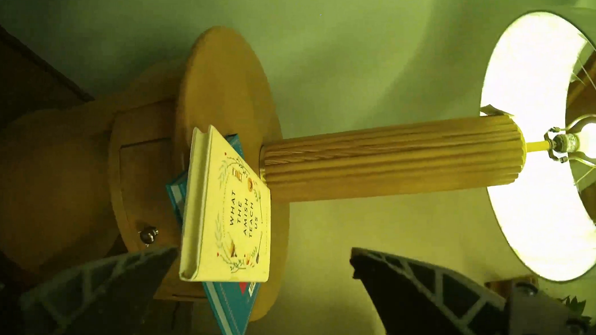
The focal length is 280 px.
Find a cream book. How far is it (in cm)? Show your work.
Location: (225, 243)
Opposite edges: (223, 281), (233, 148)
Size in pixels = √((233 − 223)² + (281 − 148)²) = 133 px
Physical size ≈ 12.9 cm
Distance from the camera = focal length × physical size ÷ size in pixels = 280 × 12.9 ÷ 133 = 27.2 cm
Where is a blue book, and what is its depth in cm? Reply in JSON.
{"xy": [230, 298], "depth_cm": 29.0}
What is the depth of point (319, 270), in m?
1.198
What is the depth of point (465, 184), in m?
0.409
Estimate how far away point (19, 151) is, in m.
0.421
